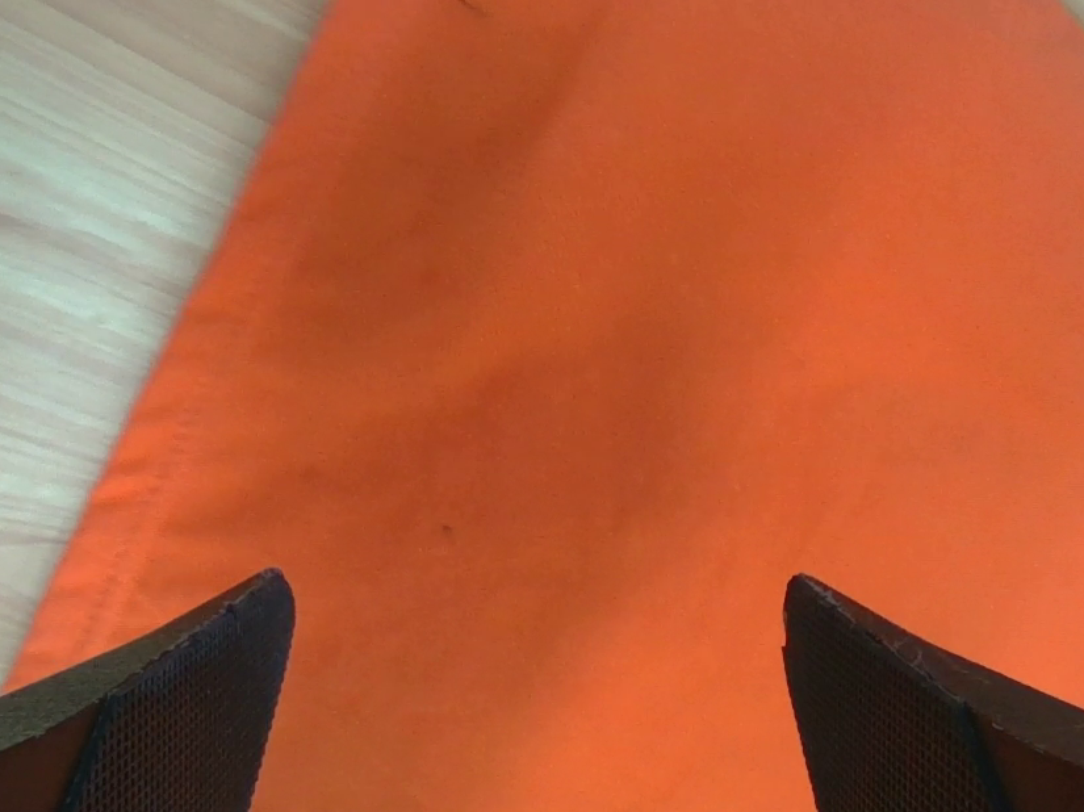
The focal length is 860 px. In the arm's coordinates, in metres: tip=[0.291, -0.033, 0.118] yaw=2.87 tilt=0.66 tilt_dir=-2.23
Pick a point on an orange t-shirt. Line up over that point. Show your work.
Orange t-shirt: at (714, 355)
Spot straight below the gripper: (433, 450)
Offset right in the picture ≈ 0.088 m
Offset up in the picture ≈ 0.026 m
Picture right, in the arm's axes = (cos(yaw), sin(yaw)) = (cos(2.87), sin(2.87)) = (-0.963, 0.268)
Picture up, in the arm's axes = (-sin(yaw), cos(yaw)) = (-0.268, -0.963)
Move = offset right * picture right + offset up * picture up = 0.088 * (-0.963, 0.268) + 0.026 * (-0.268, -0.963) = (-0.092, -0.001) m
Target = tip + move = (0.291, -0.033) + (-0.092, -0.001) = (0.199, -0.034) m
Length of the move = sqrt((-0.092)^2 + (-0.001)^2) = 0.092 m
Lined up before moving (within 0.02 m)? 0.092 >= 0.02, so no
